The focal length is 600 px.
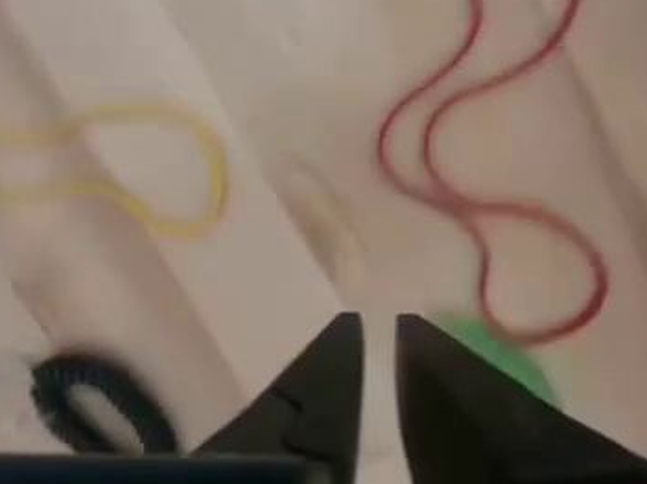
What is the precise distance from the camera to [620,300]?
18.0 cm

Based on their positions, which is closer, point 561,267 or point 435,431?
point 435,431

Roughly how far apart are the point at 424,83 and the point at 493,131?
0.95 inches

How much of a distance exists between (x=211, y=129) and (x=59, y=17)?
5.5cm

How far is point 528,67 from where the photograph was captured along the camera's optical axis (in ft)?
0.550

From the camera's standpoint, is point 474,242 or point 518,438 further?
point 474,242

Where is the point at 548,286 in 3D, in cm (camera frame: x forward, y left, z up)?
(18.1, -6.9, -1.3)

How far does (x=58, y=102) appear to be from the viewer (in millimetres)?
182

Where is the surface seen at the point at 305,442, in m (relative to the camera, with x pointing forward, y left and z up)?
(0.062, 0.002, -0.021)

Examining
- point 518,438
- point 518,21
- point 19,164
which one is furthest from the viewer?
point 19,164

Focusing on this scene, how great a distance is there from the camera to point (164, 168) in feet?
0.604

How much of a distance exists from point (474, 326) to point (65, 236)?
0.133 metres

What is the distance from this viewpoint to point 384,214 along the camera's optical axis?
0.181 meters

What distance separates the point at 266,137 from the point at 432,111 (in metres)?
0.049

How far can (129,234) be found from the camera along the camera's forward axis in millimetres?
190

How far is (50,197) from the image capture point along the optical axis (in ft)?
0.623

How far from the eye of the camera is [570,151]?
0.564ft
